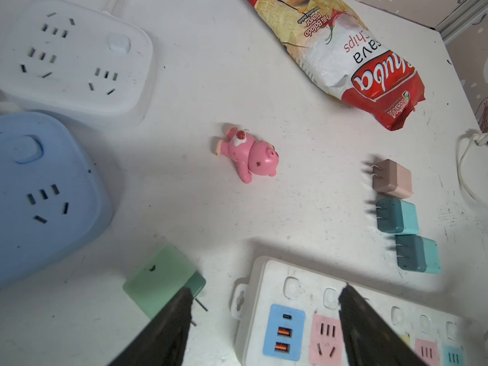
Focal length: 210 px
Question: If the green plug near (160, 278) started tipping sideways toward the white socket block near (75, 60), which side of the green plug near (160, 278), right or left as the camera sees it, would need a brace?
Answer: left

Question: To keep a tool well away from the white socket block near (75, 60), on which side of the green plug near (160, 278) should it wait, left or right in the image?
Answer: right

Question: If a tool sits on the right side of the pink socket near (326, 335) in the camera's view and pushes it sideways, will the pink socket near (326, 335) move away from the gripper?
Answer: no

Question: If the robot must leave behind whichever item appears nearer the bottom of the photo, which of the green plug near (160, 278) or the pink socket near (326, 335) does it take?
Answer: the green plug

